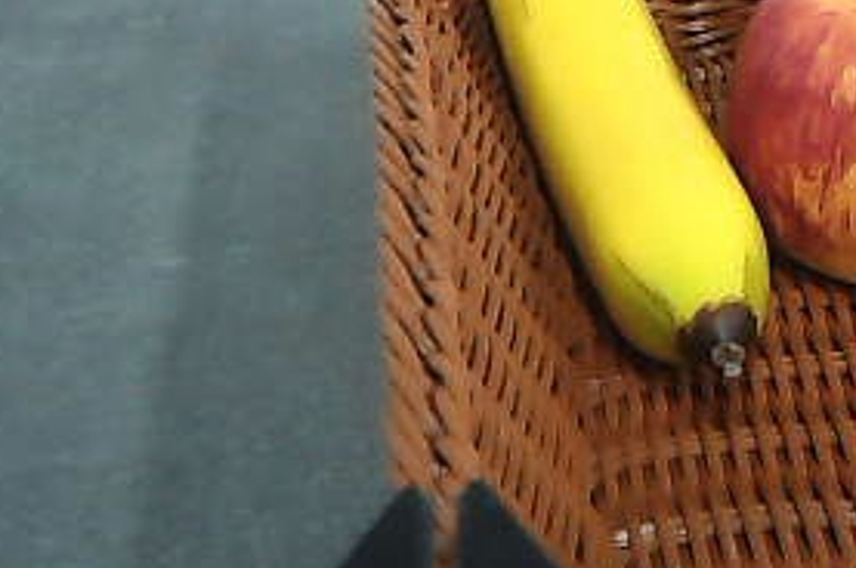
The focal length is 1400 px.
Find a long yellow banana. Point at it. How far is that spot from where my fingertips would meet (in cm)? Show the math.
Where the fingertips would meet: pixel (457, 526), depth ≈ 12.3 cm
Long yellow banana: pixel (659, 217), depth ≈ 27.5 cm
Ahead = object depth - fingertip depth = 27.5 - 12.3 = 15.2 cm
Right of the fingertips ≈ 4.1 cm
Down from the fingertips ≈ -2.4 cm
Total distance = √(ahead² + right² + down²) = √(15.2² + 4.1² + (-2.4)²) = 15.9 cm
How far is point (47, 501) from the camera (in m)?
0.298
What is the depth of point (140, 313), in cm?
35.1
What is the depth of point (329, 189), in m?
0.391
